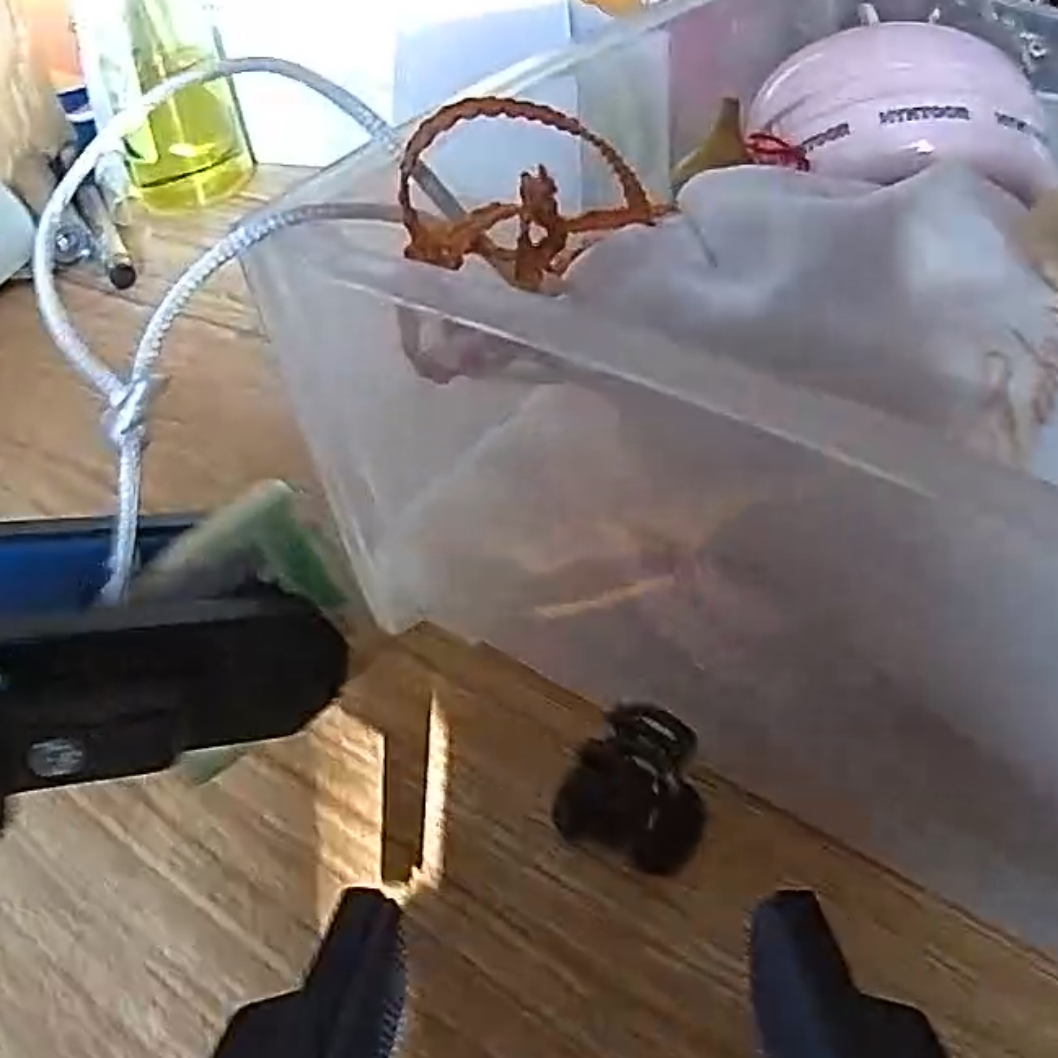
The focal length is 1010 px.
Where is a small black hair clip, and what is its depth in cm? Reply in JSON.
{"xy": [634, 786], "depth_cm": 13.4}
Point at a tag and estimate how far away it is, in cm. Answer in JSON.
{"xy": [258, 553], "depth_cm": 12.6}
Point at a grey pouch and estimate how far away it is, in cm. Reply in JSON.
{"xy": [928, 307], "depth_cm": 10.3}
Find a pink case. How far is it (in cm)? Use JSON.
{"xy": [894, 108], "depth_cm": 14.4}
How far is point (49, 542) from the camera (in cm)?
11.6
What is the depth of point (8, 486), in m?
0.208
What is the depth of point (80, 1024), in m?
0.130
